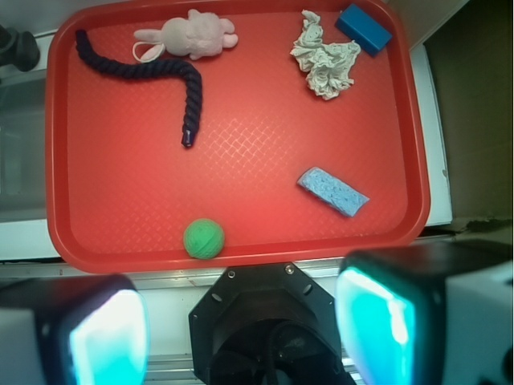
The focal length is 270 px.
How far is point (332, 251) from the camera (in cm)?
26.6
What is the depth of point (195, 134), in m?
0.282
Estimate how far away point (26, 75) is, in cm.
29.8
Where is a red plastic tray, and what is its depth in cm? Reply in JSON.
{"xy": [72, 241], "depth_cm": 27.4}
